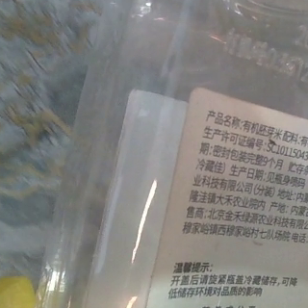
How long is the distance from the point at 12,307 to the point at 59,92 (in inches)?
2.95

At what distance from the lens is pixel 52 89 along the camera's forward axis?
0.457ft

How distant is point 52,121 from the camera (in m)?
0.140

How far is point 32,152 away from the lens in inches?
5.54

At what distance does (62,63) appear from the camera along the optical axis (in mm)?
139

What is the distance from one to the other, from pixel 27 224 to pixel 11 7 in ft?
0.250

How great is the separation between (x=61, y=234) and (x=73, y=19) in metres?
0.076

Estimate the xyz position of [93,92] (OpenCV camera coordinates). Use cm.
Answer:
(-2.1, -2.2, 13.9)

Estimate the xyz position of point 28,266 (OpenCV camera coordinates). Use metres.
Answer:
(-0.044, 0.040, 0.142)

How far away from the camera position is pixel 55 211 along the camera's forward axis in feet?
0.462

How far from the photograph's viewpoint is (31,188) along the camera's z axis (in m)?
0.141

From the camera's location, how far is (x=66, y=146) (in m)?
0.140

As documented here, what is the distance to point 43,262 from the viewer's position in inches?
5.58

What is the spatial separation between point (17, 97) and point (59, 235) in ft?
0.167

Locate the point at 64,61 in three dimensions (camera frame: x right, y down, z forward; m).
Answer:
(-0.031, -0.032, 0.139)

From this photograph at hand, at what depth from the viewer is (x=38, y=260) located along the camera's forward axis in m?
0.142
